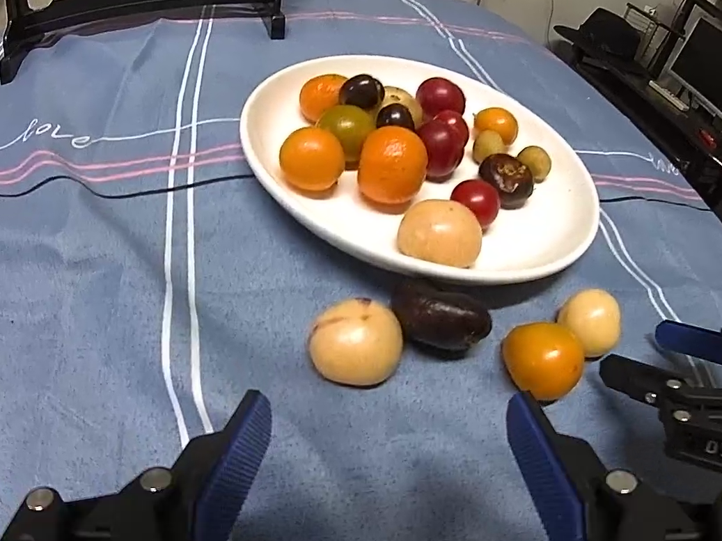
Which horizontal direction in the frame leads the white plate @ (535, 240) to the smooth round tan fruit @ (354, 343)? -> left
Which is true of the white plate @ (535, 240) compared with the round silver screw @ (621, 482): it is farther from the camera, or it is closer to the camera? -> farther
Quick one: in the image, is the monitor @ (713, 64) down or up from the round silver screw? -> up
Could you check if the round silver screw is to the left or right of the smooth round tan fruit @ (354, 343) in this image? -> right
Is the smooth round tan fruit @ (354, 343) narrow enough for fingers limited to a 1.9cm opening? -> no
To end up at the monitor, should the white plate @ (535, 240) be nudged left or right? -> right
